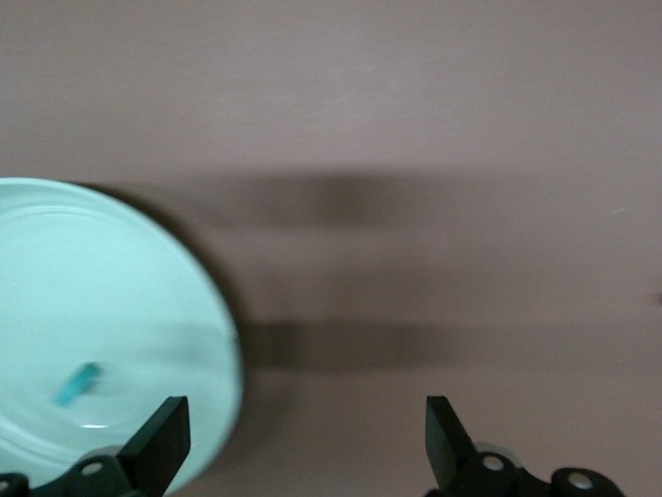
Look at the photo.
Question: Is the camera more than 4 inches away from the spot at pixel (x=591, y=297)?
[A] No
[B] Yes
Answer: [B] Yes

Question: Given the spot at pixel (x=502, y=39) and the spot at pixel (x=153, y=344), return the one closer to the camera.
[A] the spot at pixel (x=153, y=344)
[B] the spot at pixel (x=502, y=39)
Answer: [B] the spot at pixel (x=502, y=39)

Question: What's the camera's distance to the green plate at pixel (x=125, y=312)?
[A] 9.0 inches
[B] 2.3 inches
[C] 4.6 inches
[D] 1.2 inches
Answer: [A] 9.0 inches

